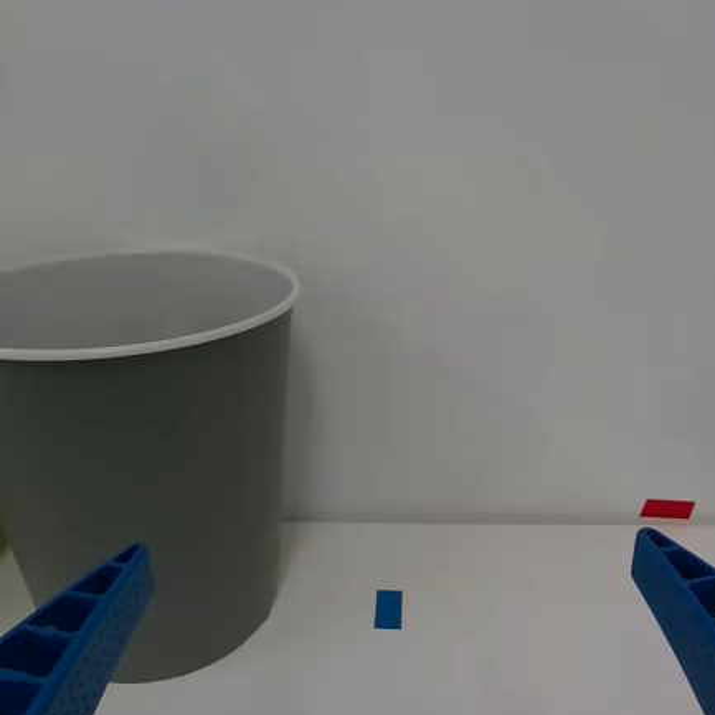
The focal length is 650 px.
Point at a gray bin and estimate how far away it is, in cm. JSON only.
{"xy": [169, 405], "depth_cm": 31.7}
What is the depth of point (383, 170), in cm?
44.8
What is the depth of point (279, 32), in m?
0.413
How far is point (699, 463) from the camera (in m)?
0.543
